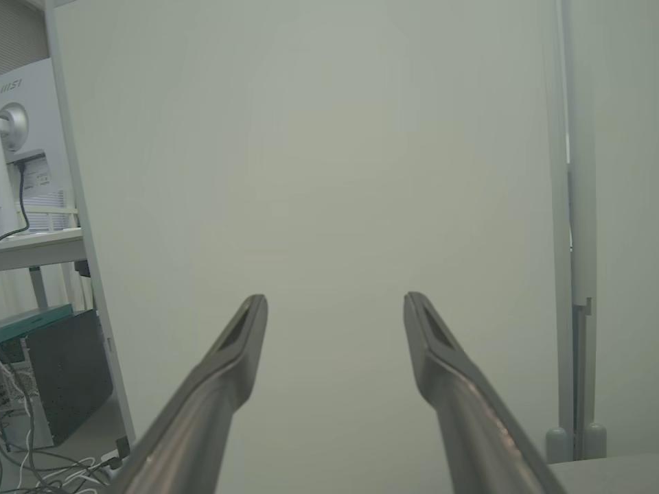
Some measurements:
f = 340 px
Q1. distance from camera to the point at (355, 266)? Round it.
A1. 0.65 metres

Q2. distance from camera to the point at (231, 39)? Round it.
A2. 0.63 metres

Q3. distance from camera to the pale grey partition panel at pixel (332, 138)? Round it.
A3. 0.63 metres

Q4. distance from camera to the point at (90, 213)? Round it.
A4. 0.72 metres

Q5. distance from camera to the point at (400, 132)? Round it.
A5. 0.61 metres

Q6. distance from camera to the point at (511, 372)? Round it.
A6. 0.64 metres

